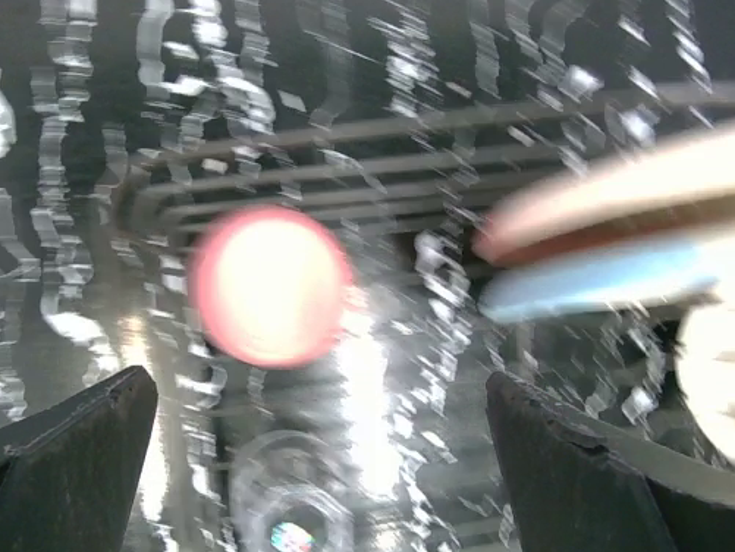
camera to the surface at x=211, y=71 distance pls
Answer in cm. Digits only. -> 33
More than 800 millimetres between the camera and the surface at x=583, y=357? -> Nope
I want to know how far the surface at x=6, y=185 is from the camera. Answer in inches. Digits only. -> 12
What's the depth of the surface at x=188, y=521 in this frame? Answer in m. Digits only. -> 0.32
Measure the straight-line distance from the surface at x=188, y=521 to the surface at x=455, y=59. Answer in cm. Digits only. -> 32
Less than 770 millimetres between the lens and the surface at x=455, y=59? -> Yep
